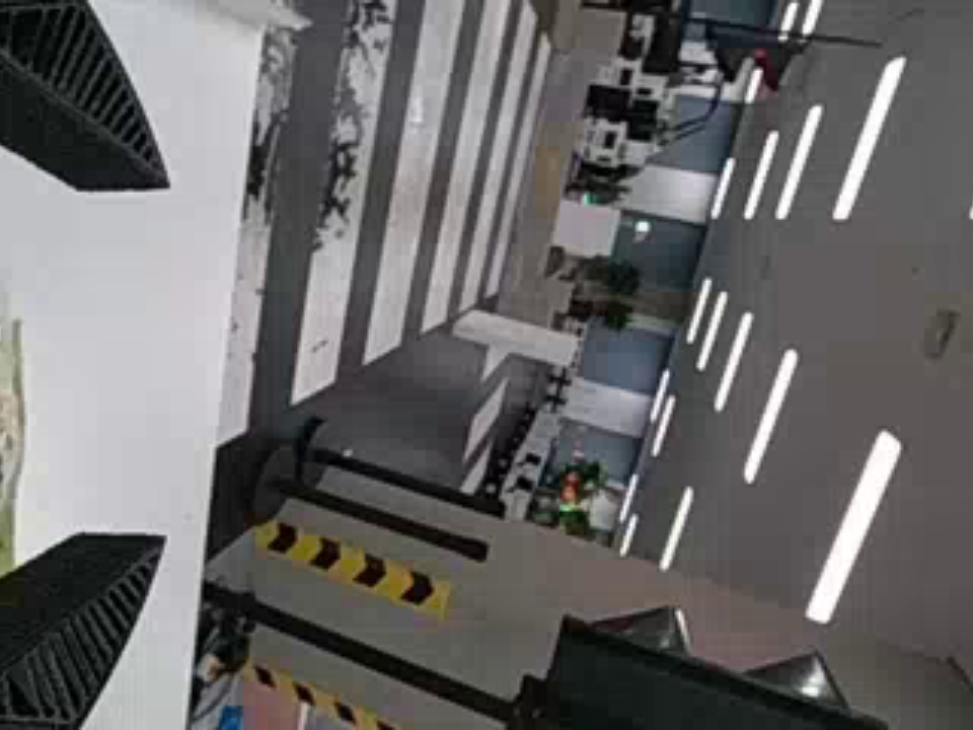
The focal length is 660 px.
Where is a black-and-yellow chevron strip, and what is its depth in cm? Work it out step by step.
Position in the image: (342, 561)
Endpoints: (257, 529), (447, 602)
Size in the image = √((447 − 257)² + (602 − 529)²) = 204 px
Physical size ≈ 78.7 cm
Distance from the camera = focal length × physical size / size in the image = 660 × 78.7 / 204 = 254.6 cm
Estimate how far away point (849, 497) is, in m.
3.83
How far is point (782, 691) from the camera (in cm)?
146.1
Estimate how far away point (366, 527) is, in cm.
267.1
